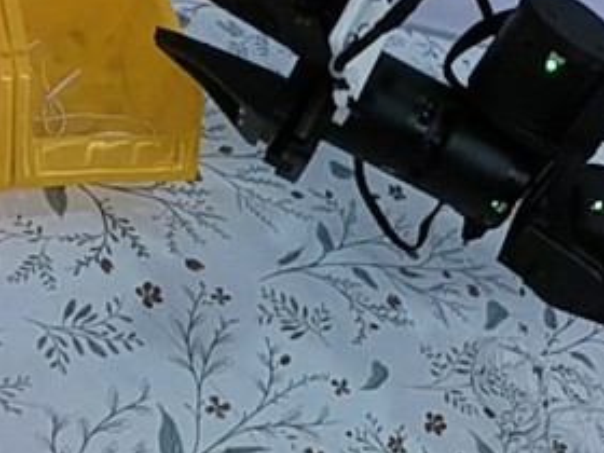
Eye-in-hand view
| depth gap the point at x=436, y=61 vs the point at x=564, y=206 | 0.397m |
| the point at x=39, y=186 vs the point at x=376, y=341 nearer camera | the point at x=39, y=186 |
| depth of the point at x=184, y=242 | 0.469m |
| the point at x=564, y=39 depth | 0.302m |
